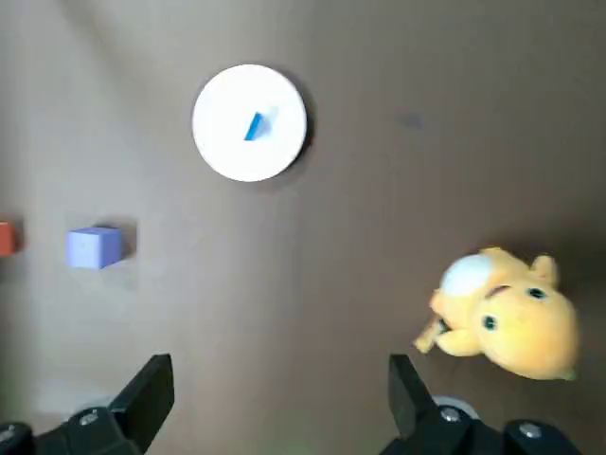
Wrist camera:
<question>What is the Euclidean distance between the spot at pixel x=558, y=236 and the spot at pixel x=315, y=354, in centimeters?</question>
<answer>Close to 44.9 cm.</answer>
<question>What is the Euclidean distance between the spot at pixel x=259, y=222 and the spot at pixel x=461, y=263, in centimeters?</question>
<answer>Close to 33.1 cm.</answer>
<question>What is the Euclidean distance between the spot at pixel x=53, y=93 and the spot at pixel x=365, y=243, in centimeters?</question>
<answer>Close to 60.9 cm.</answer>
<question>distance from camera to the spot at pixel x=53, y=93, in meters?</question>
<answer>Roughly 0.644 m.</answer>
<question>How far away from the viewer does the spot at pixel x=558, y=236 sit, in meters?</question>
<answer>Roughly 0.587 m.</answer>
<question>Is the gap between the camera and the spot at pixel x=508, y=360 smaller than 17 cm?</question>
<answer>No.</answer>
